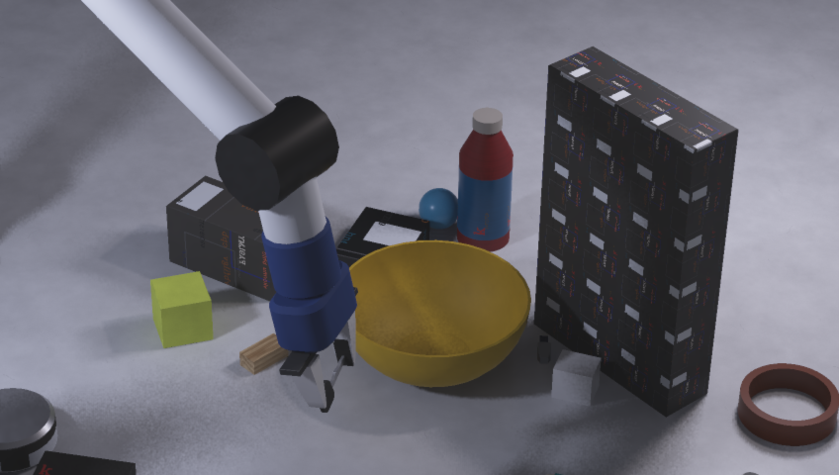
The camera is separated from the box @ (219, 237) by 2.1 metres.
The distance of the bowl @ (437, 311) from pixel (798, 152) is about 0.5 metres.
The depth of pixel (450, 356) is 1.9 metres.
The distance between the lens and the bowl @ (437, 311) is 2.1 metres.
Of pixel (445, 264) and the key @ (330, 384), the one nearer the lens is the key @ (330, 384).
